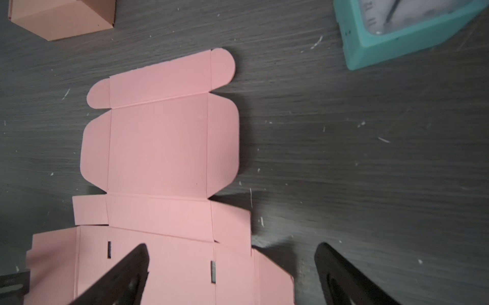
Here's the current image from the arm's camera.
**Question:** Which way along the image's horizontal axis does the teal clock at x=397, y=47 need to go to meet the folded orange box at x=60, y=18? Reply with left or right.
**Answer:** left

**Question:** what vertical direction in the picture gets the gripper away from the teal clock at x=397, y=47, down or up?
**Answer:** down

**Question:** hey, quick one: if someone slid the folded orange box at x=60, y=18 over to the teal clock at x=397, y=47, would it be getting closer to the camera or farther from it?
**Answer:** closer

